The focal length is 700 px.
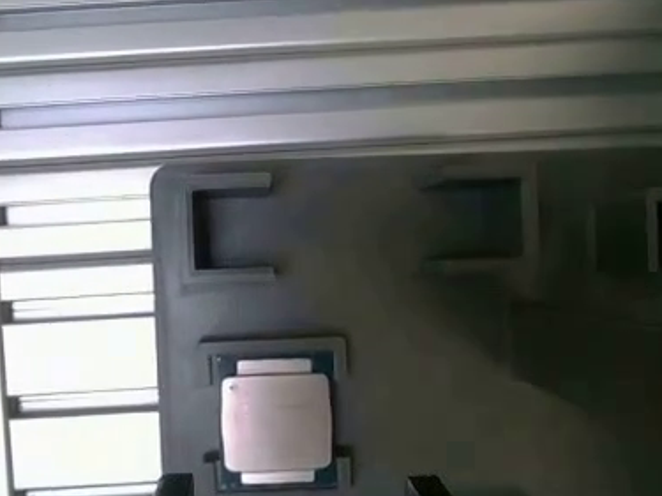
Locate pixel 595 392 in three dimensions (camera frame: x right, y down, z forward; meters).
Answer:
(0.078, 0.043, 0.215)

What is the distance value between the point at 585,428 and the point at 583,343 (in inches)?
3.31

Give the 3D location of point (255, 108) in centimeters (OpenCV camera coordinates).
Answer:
(-3.1, -5.6, 28.2)

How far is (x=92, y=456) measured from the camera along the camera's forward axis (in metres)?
0.271

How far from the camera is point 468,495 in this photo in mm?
285

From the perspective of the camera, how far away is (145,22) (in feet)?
0.908

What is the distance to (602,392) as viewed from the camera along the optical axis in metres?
0.211

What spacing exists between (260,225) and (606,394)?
136mm

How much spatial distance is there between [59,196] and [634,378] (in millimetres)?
213

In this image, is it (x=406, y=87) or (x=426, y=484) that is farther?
(x=406, y=87)

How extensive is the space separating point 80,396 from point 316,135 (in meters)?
0.143

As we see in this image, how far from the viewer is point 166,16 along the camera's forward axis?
0.912 feet

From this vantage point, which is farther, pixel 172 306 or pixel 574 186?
pixel 574 186

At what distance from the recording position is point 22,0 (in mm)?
271

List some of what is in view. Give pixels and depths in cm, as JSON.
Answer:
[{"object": "cpu", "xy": [276, 424], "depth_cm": 25.9}]

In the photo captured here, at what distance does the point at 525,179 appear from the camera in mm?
250

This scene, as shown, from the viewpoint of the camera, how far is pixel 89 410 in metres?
0.272

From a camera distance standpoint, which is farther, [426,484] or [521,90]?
[521,90]
